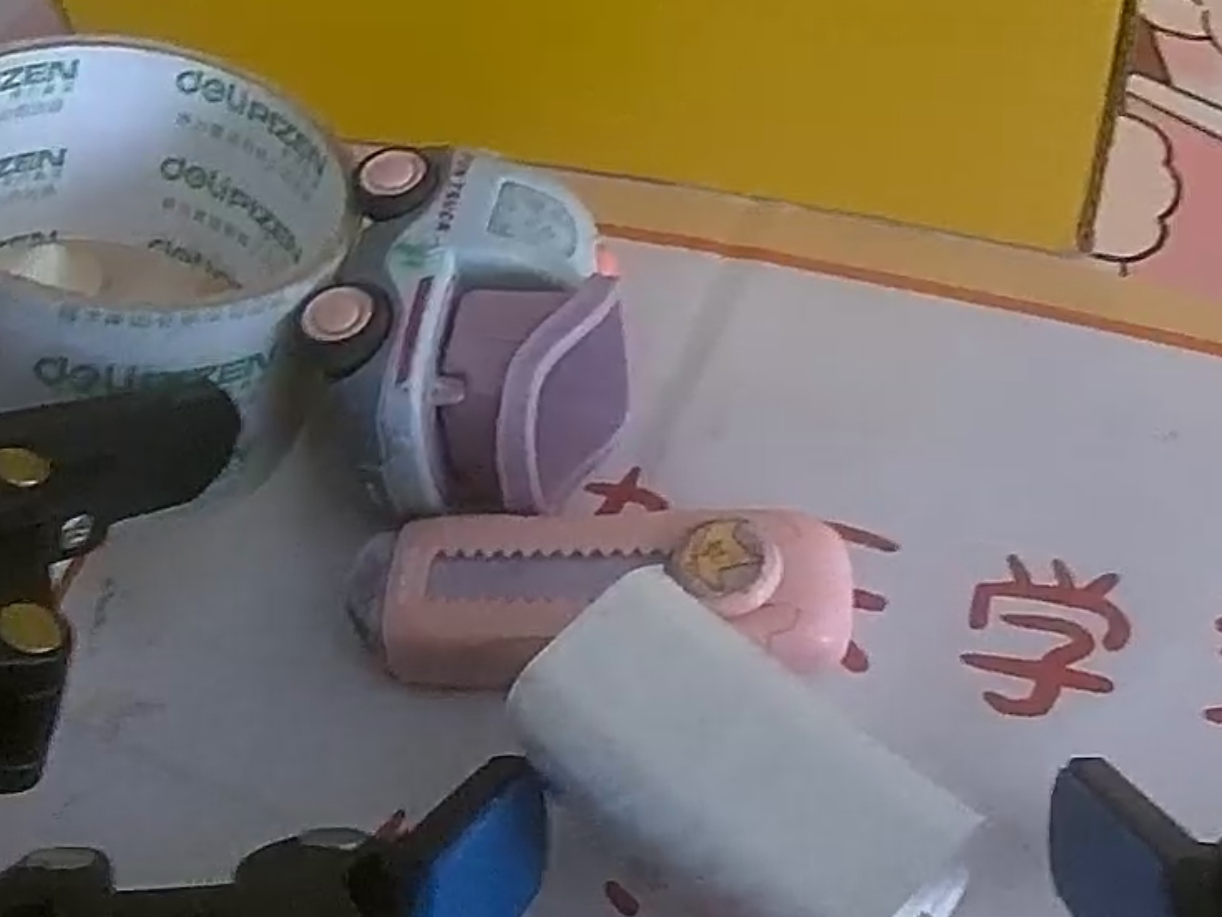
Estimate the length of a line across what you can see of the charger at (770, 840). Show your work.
Actual span ≈ 2.6 cm
Edge pixels: (706, 912), (867, 733)
Apparent span = √((867 - 706)² + (912 - 733)²) = 241 px
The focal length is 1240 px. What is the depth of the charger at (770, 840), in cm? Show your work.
Distance = focal length × actual span / apparent span = 1240 × 2.6 / 241 = 13.4 cm
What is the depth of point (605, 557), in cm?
17.8
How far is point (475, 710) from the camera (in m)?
0.18
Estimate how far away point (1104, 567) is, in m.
0.19
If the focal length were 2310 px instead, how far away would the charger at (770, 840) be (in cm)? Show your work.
Distance = focal length × actual span / apparent span = 2310 × 2.6 / 241 = 24.9 cm
